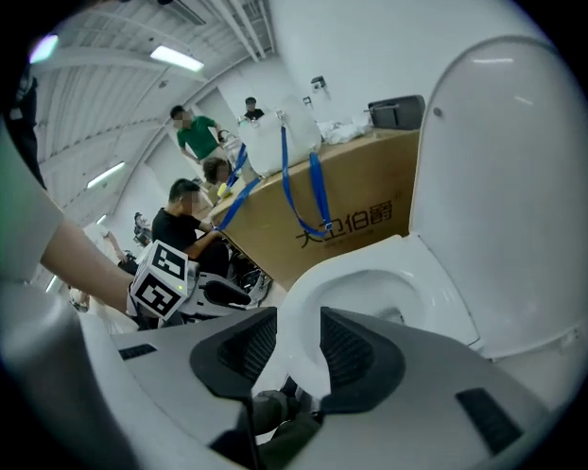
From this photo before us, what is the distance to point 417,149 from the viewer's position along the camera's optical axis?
29.2cm

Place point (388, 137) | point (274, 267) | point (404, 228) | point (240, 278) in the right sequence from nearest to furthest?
point (388, 137)
point (404, 228)
point (274, 267)
point (240, 278)

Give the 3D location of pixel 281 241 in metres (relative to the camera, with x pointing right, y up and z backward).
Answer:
(-0.047, -0.023, -0.520)

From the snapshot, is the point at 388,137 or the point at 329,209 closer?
the point at 388,137

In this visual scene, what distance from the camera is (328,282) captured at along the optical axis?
39.1cm

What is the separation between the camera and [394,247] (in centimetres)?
34.4

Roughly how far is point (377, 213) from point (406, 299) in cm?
29.4

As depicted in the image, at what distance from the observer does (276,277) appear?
68.0 cm

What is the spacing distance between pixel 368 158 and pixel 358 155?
0.029m

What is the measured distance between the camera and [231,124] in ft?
9.529

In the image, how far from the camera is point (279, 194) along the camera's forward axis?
1.304 feet

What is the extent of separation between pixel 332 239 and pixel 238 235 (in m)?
0.339

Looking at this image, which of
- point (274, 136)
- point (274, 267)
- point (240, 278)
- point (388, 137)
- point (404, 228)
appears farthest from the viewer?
point (240, 278)

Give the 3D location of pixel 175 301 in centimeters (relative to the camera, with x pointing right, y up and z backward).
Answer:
(-16.1, -8.9, -15.1)

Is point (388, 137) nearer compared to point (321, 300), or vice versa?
point (388, 137)

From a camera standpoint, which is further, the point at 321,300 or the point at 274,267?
the point at 274,267

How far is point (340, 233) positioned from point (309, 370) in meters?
0.422

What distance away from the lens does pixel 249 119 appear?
0.371 meters

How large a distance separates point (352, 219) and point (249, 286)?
0.885 metres

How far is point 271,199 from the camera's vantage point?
40.6 centimetres

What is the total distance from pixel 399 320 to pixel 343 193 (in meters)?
0.526

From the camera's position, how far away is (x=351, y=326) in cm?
6.9

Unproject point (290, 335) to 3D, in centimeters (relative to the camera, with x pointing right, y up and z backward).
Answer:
(-0.9, -26.3, -32.7)
